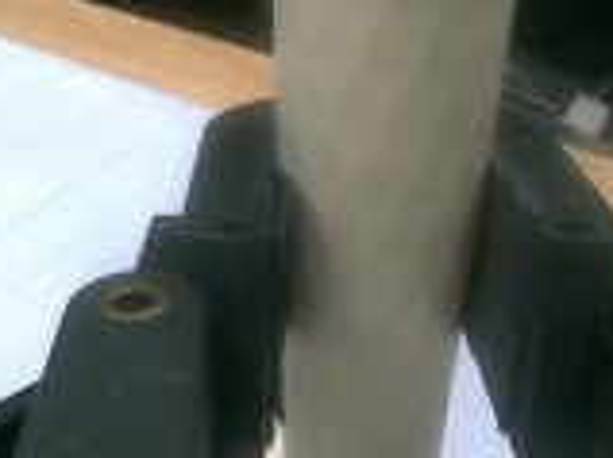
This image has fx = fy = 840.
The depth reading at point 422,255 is 8.6 cm.
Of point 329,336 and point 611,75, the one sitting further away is point 611,75.
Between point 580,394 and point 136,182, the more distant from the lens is point 136,182.
